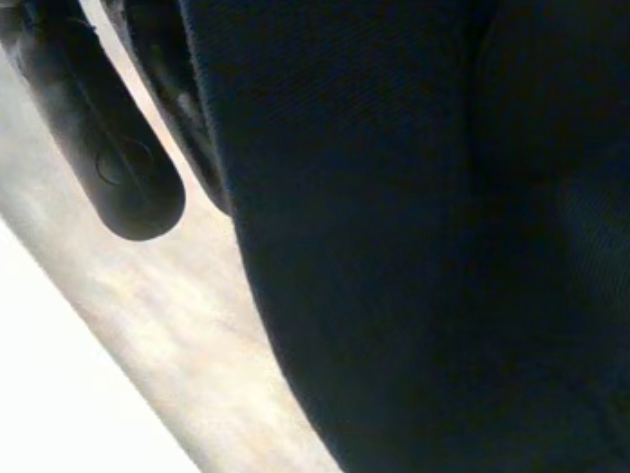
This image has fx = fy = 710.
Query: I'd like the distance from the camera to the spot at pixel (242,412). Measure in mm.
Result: Around 817 mm
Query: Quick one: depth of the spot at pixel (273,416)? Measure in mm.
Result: Around 808 mm
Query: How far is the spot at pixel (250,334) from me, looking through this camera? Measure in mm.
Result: Around 832 mm
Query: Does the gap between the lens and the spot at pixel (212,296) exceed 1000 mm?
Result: No
